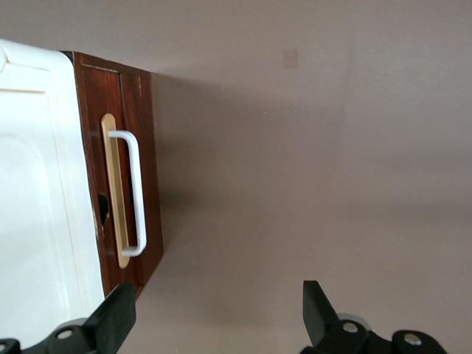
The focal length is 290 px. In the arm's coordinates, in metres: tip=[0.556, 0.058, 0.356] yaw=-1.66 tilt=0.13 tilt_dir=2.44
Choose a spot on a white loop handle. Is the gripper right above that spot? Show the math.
White loop handle: at (131, 251)
Where the gripper would land: (245, 156)
Gap right in the picture: about -0.149 m
Gap up in the picture: about -0.101 m
Picture right, in the arm's axes = (cos(yaw), sin(yaw)) = (cos(-1.66), sin(-1.66)) = (-0.089, -0.996)
Picture up, in the arm's axes = (-sin(yaw), cos(yaw)) = (0.996, -0.089)
Move = gap right * picture right + gap up * picture up = -0.149 * (-0.089, -0.996) + (-0.101) * (0.996, -0.089) = (-0.087, 0.157) m
New position = tip + move = (0.556, 0.058) + (-0.087, 0.157) = (0.469, 0.215) m
Length of the move = sqrt((-0.087)^2 + 0.157^2) = 0.179 m
Lined up (within 0.02 m)? 0.179 >= 0.02, so no
